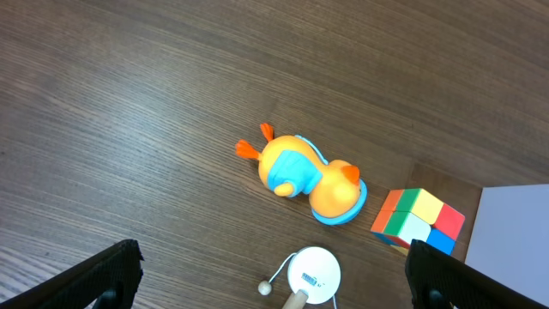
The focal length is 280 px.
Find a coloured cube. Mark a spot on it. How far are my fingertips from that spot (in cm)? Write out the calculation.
Where the fingertips would meet: pixel (271, 253), depth ≈ 9.5 cm
Coloured cube: pixel (449, 223), depth ≈ 24.1 cm
Ahead = object depth - fingertip depth = 24.1 - 9.5 = 14.6 cm
Right of the fingertips ≈ 15.3 cm
Down from the fingertips ≈ 2.6 cm
Total distance = sqrt(ahead^2 + right^2 + down^2) = sqrt(14.6^2 + 15.3^2 + 2.6^2) = 21.3 cm
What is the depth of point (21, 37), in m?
0.265
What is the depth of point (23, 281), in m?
0.230
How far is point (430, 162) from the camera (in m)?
0.305
